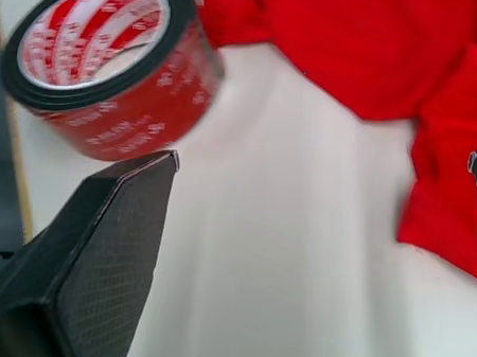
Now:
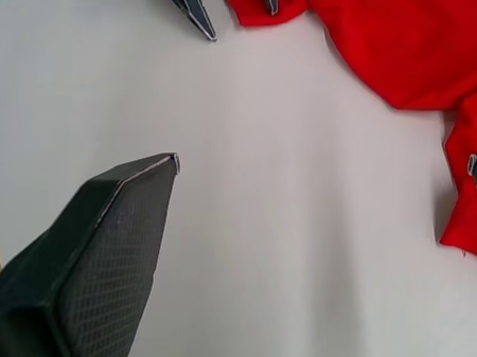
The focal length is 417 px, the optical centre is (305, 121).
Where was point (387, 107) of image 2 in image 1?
[356, 118]
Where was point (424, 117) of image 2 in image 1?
[391, 125]
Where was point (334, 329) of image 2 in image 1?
[292, 318]
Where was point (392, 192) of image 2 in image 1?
[355, 196]
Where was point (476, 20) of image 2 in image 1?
[449, 33]
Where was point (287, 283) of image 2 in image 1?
[255, 277]
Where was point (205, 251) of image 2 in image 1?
[189, 251]
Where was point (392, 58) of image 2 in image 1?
[365, 76]
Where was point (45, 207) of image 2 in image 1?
hidden
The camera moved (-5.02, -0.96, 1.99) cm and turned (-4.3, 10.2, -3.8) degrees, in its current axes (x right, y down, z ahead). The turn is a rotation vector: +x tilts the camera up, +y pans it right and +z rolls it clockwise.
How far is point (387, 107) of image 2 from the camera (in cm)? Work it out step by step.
Match in image 1: (356, 118)
Lens distortion: small
Corrected for the turn = (356, 118) rotated by (4.3, -10.2, 3.8) degrees = (283, 88)
Parallax in x = 283 − 387 = -104 px
Pixels from centre = 283 − 305 = -22 px
Depth = (focal length × move right − pixels from centre × move ahead) ÷ parallax = (417 × (-5.02) − (-22) × 1.99) ÷ (-104) = (-2093.34 − (-43.78)) ÷ (-104) = -2049.56 ÷ (-104) = 19.7 cm
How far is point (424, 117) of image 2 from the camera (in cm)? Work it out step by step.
Match in image 1: (391, 125)
Lens distortion: small
Corrected for the turn = (391, 125) rotated by (4.3, -10.2, 3.8) degrees = (316, 97)
Parallax in x = 316 − 424 = -108 px
Pixels from centre = 316 − 305 = 11 px
Depth = (focal length × move right − pixels from centre × move ahead) ÷ parallax = (417 × (-5.02) − 11 × 1.99) ÷ (-108) = (-2093.34 − 21.89) ÷ (-108) = -2115.23 ÷ (-108) = 19.6 cm
